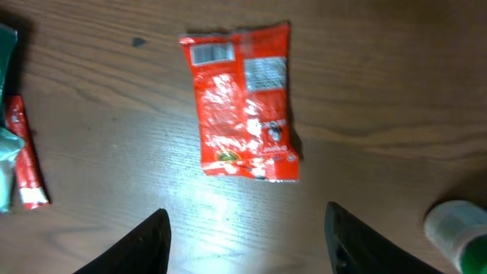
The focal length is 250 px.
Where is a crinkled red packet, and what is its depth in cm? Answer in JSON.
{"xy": [237, 61], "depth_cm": 25.2}
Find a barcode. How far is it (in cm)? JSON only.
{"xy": [208, 53], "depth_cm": 25.3}
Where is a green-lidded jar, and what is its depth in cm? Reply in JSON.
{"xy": [455, 221], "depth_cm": 27.3}
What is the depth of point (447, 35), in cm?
24.9
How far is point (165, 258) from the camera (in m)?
0.09
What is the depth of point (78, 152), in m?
0.32
